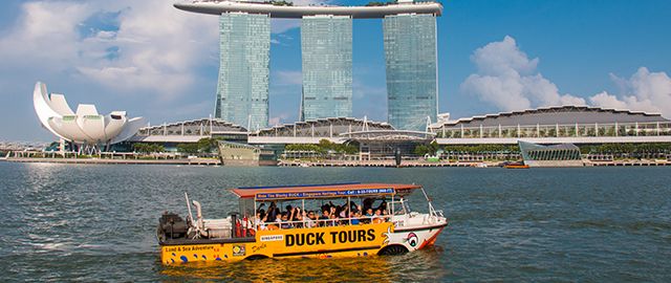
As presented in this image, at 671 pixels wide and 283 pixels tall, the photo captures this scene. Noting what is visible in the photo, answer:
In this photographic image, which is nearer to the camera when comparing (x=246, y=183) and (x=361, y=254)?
(x=361, y=254)

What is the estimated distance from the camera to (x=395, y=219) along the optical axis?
75.4ft

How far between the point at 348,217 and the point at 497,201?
951 inches

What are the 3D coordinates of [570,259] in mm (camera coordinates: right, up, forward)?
(8823, -4421, 22344)

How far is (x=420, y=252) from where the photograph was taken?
23.2 m

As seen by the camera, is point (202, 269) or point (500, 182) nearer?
point (202, 269)

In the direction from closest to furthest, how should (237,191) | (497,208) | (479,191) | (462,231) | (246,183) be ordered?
1. (237,191)
2. (462,231)
3. (497,208)
4. (479,191)
5. (246,183)

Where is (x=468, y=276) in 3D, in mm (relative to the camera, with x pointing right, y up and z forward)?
(4433, -4503, 19922)

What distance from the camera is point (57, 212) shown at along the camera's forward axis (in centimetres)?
3697

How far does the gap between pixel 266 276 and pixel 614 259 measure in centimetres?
1300

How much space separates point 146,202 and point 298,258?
24751 mm

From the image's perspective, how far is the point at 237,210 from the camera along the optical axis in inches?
1531

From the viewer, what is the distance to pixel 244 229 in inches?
872

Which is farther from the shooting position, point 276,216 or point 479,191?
point 479,191

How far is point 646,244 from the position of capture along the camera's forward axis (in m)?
25.2

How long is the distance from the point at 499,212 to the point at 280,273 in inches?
819

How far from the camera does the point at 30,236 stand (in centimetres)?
2755

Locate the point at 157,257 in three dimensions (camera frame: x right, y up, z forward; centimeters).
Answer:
(-672, -438, 2255)

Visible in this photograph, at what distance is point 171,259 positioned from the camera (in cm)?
2039

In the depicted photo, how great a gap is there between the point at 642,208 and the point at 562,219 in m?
9.04

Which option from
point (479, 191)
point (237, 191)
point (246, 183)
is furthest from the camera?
point (246, 183)

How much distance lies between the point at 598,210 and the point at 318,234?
941 inches

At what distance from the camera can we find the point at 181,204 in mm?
41531
